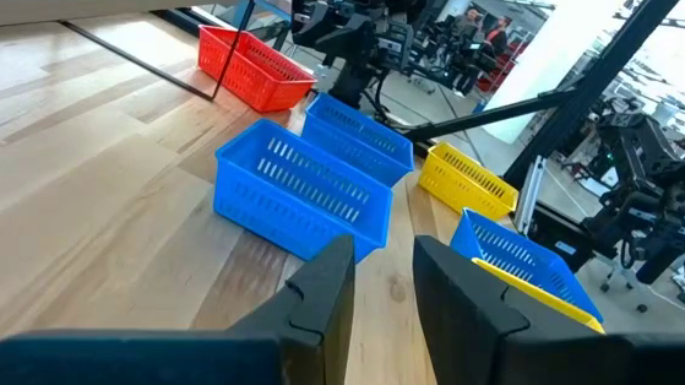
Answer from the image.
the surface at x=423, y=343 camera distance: 34.1 cm
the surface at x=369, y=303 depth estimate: 35.1 cm
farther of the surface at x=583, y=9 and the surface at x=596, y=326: The surface at x=583, y=9
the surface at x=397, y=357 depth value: 31.4 cm
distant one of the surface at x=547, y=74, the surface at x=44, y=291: The surface at x=547, y=74
